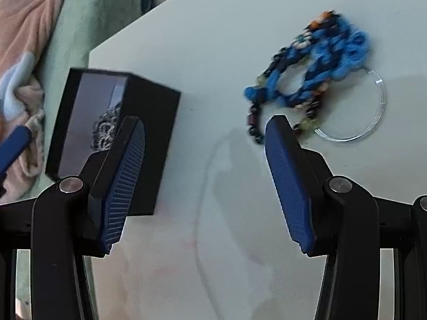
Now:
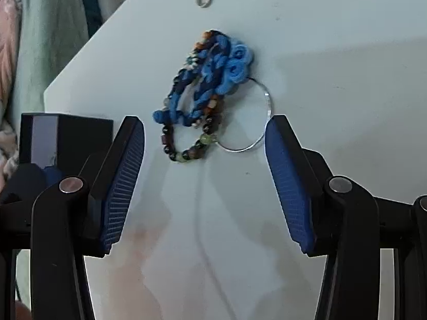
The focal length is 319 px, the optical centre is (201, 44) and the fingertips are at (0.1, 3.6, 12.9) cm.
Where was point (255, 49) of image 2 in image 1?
[373, 38]
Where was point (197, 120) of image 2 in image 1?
[304, 102]
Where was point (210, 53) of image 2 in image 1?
[325, 34]
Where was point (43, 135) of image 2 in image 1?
[93, 94]
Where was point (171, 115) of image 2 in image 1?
[270, 93]
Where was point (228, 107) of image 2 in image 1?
[335, 94]
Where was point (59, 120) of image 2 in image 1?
[128, 78]
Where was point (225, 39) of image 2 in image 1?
[344, 23]
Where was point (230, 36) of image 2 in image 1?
[348, 21]
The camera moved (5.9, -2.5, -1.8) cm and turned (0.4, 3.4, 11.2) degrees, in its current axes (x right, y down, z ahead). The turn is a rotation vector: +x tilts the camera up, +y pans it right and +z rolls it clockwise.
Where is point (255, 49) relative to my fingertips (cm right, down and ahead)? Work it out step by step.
Match in image 1: (373, 38)
Lens distortion: too large to triangulate
Depth by eye ≈ 20.5 cm
Right of the camera = (x - centre x) * depth / focal length = (255 - 201) * 20.5 / 319 = 3.5 cm
Down from the camera = (y - centre y) * depth / focal length = (49 - 44) * 20.5 / 319 = 0.3 cm
From the fingertips = (right, down, depth) - fingertips = (3.5, 0.3, 20.5) - (0.1, 3.6, 12.9) = (3.4, -3.3, 7.6) cm
Would closing now pinch that exact spot? no
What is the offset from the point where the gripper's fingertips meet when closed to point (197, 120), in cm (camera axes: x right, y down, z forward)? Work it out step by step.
Match in image 1: (304, 102)
Lens distortion: small
Without the rotation = (304, 102) rotated by (-0.4, -3.4, -11.2) degrees = (293, 84)
Disparity in x = 293 - 197 = 96 px
Pixels from centre = 293 - 201 = 92 px
Depth = (focal length * move right - pixels from centre * move ahead) / disparity = (319 * 5.9 - 92 * (-1.8)) / 96 = (1882.1 - (-165.6)) / 96 = 2047.7 / 96 = 21.3 cm
Right of the camera = (x - centre x) * depth / focal length = (197 - 201) * 21.3 / 319 = -0.3 cm
Down from the camera = (y - centre y) * depth / focal length = (120 - 44) * 21.3 / 319 = 5.1 cm
From the fingertips = (right, down, depth) - fingertips = (-0.3, 5.1, 21.3) - (0.1, 3.6, 12.9) = (-0.4, 1.5, 8.4) cm
Would closing now pinch that exact spot? no
